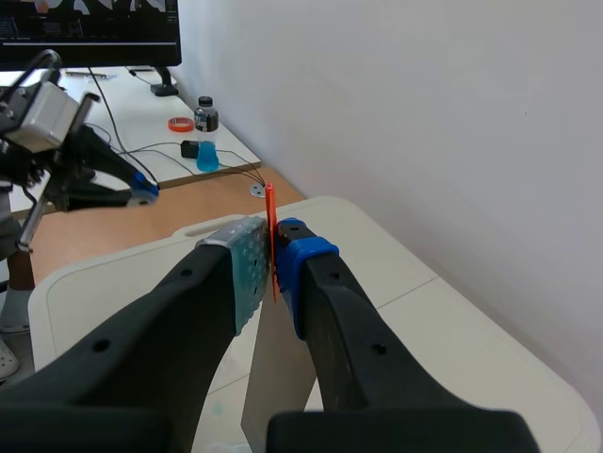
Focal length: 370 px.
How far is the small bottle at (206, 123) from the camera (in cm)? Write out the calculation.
Physical size ≈ 22.7 cm
Edge pixels: (206, 96), (206, 171)
Size in pixels = 171 - 96 = 75 px
Distance = focal length · physical size / size in pixels = 370 · 22.7 / 75 = 112.0 cm
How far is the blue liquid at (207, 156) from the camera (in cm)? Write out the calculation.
Physical size ≈ 9.0 cm
Edge pixels: (207, 142), (207, 171)
Size in pixels = 171 - 142 = 29 px
Distance = focal length · physical size / size in pixels = 370 · 9.0 / 29 = 114.8 cm
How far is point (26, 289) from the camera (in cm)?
134.7
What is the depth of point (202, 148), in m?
1.136
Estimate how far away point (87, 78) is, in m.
1.605
